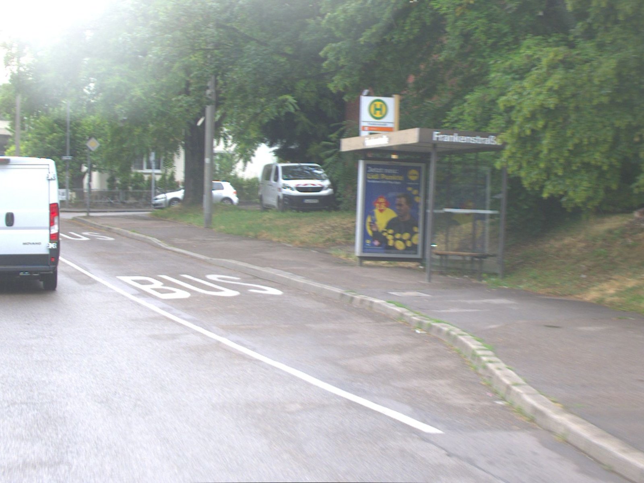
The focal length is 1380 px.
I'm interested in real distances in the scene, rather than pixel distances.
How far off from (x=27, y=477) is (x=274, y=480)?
1461 mm

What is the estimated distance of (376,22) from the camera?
30.1 metres

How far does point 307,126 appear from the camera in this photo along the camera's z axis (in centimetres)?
5446

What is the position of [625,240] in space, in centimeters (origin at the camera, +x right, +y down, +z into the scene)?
(504, -2, 2301)

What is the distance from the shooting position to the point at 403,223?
2710 centimetres

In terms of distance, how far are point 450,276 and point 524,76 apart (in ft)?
12.9

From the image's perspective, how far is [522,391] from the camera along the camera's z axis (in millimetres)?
11047

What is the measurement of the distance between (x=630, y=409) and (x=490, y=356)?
3.16 m

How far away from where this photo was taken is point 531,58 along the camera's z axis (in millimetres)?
25081

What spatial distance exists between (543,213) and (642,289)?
618cm

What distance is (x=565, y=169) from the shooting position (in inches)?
795

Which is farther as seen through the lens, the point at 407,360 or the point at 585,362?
the point at 407,360

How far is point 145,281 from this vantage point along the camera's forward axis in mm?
24639

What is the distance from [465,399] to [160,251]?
22733mm

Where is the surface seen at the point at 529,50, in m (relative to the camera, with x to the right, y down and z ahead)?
(3.90, -3.57, 25.93)

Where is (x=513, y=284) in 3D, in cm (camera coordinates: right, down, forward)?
(316, 71, 2277)

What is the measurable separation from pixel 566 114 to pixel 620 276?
9.14ft

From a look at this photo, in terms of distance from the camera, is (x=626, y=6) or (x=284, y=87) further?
(x=284, y=87)

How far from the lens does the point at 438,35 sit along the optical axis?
98.5 ft

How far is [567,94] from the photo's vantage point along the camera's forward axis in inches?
785

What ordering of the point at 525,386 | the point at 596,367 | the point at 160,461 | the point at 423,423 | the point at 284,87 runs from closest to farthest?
the point at 160,461 → the point at 423,423 → the point at 525,386 → the point at 596,367 → the point at 284,87

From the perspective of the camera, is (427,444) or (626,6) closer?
(427,444)

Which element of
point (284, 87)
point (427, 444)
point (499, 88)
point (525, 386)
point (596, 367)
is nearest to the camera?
point (427, 444)
